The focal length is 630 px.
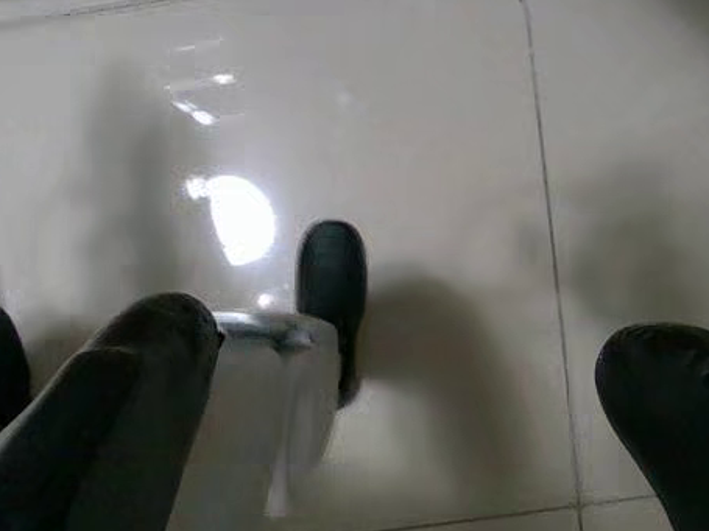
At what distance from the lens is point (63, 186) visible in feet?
2.08

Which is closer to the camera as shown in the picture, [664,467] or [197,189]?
[664,467]

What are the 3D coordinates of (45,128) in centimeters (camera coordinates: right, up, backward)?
(-30.2, 13.4, -63.0)

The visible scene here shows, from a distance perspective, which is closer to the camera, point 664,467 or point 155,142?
point 664,467

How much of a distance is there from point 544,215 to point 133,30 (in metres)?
0.43

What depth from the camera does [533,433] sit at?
623 mm

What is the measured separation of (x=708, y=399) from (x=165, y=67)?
619 mm

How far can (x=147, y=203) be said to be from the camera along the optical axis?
0.63 m

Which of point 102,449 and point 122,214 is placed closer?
point 102,449

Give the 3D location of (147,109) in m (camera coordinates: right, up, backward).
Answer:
(-0.200, 0.150, -0.619)

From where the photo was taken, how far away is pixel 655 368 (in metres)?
0.09

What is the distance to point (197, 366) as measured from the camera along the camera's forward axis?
0.09m

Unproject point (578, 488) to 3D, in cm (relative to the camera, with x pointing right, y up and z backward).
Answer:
(22.6, -22.4, -62.4)

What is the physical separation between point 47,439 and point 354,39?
58.7cm

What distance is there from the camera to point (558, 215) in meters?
0.60

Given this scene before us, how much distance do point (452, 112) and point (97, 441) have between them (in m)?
0.57

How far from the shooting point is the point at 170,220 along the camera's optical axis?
0.63 m

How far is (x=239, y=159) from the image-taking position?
62.0 centimetres

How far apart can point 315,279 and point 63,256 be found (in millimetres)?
269

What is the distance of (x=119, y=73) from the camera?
618 millimetres

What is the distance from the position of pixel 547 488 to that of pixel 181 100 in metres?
0.53
